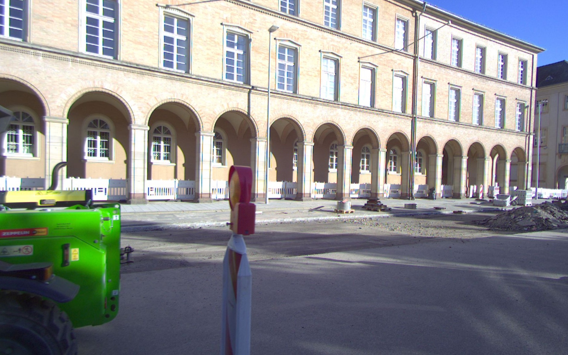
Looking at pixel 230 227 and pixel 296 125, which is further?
pixel 296 125

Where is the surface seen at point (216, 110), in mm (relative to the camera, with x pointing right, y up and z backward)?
(-3407, 3223, -16217)

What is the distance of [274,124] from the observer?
2137 centimetres

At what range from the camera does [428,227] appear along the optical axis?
11819mm

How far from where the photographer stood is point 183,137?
18512 millimetres

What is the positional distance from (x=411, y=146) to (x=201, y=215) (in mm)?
17332

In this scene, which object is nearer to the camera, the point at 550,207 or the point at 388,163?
the point at 550,207

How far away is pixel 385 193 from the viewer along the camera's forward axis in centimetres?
2392

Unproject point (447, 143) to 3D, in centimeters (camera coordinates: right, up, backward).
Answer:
(1545, 313, -3047)

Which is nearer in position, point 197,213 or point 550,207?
point 197,213

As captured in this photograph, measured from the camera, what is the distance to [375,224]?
40.3 feet

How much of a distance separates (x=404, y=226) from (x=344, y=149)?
9.37 m

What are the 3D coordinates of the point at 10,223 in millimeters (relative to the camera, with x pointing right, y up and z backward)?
(-1835, -293, -2151)

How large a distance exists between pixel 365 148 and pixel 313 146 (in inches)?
238

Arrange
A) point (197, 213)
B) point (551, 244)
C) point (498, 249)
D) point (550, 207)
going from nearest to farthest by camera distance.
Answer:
1. point (498, 249)
2. point (551, 244)
3. point (197, 213)
4. point (550, 207)

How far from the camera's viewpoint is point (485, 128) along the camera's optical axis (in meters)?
27.9

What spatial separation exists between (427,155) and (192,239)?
22078 millimetres

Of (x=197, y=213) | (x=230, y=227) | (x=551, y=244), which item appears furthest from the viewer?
(x=197, y=213)

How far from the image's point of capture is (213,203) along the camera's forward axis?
49.4 ft

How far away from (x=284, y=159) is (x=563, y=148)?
37.1m

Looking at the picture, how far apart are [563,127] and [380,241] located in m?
43.2

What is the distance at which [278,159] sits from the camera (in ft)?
71.7

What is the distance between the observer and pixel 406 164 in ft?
77.4
